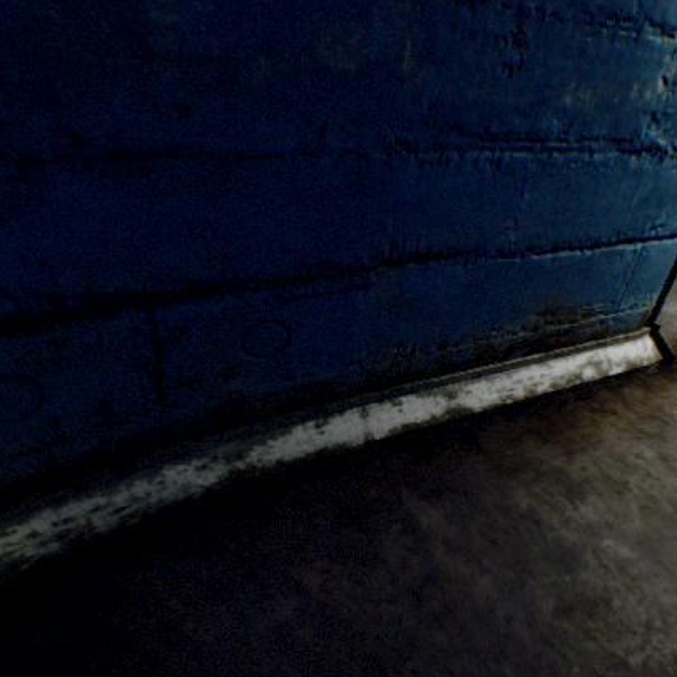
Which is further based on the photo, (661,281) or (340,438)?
(661,281)

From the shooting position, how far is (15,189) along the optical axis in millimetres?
1043

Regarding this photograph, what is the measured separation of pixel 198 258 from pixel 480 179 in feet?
2.78

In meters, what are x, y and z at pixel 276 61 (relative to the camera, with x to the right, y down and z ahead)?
(-0.12, -0.57, 1.19)

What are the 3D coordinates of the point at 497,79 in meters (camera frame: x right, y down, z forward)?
(0.42, -0.67, 1.47)

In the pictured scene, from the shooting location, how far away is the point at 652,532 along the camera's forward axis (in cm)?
156

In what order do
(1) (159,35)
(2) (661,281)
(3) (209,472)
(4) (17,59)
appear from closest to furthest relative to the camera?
(4) (17,59)
(1) (159,35)
(3) (209,472)
(2) (661,281)

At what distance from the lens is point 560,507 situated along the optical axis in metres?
1.63

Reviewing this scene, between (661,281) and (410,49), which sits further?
(661,281)

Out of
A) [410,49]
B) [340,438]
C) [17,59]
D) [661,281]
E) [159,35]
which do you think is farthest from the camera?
[661,281]

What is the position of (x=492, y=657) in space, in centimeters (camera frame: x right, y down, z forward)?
(37, 76, 118)

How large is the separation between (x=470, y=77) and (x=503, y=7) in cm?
16

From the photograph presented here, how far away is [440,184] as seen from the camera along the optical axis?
5.07ft

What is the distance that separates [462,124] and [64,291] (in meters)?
1.07

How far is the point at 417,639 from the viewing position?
1.21 metres

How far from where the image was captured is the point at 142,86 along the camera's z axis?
3.59ft

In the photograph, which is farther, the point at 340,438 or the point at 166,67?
the point at 340,438

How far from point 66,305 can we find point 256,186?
1.61 ft

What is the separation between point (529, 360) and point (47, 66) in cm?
177

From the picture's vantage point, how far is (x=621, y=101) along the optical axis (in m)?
1.70

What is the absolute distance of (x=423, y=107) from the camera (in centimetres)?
141

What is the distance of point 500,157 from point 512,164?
2.2 inches

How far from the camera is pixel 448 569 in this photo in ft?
4.57
